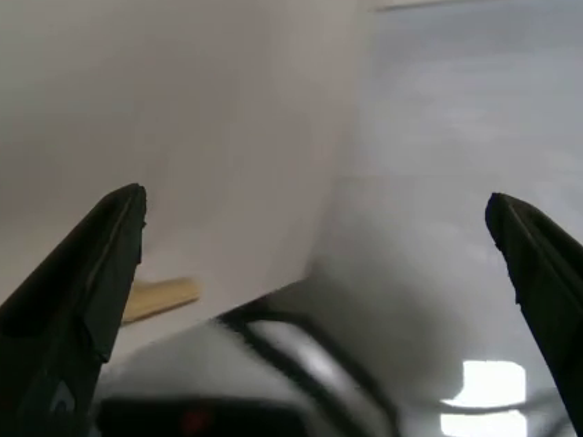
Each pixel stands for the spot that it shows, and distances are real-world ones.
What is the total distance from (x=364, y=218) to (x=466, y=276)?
0.587 ft

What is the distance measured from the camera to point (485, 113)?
708 millimetres

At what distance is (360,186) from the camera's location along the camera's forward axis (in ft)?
2.42

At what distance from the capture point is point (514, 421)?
0.67m

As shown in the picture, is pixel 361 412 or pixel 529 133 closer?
pixel 361 412

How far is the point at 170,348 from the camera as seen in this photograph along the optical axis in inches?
20.72

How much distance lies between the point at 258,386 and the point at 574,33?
0.70m

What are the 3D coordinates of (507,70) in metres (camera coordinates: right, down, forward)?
(0.341, -0.233, 0.709)

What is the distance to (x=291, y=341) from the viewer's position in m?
0.49

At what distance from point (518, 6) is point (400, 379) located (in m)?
0.62

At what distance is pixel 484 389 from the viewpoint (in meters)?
0.68

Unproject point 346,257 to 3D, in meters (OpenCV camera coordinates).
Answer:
(0.089, 0.063, 0.734)

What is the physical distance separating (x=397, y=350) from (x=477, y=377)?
12.2 centimetres

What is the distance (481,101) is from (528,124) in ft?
0.26

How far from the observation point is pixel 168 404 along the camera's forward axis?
0.52 meters

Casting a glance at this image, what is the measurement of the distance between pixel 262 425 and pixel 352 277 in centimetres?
30.1

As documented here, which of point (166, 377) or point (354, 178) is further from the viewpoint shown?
point (354, 178)

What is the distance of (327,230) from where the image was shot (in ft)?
2.46

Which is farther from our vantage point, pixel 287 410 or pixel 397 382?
pixel 397 382

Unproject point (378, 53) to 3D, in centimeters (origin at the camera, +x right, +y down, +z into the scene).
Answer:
(14.4, -27.5, 74.6)

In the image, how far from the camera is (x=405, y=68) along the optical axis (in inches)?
28.98
